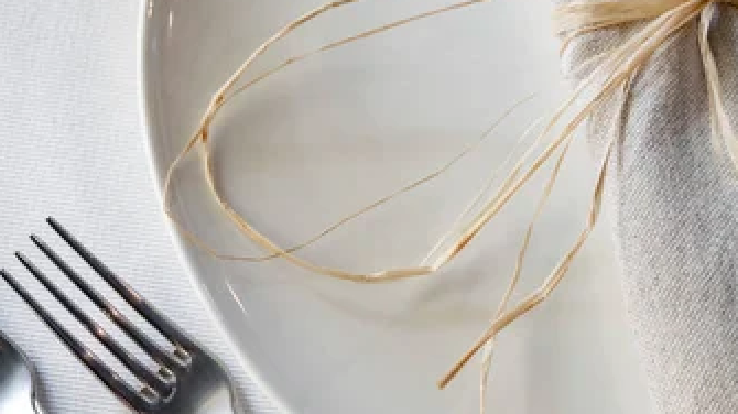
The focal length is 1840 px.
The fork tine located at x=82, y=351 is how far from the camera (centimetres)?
Around 42.3 cm.
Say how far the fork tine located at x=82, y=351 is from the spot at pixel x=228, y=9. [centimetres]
Estimated: 8.5 cm.
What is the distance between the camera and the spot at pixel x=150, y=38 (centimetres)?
41.5 cm.
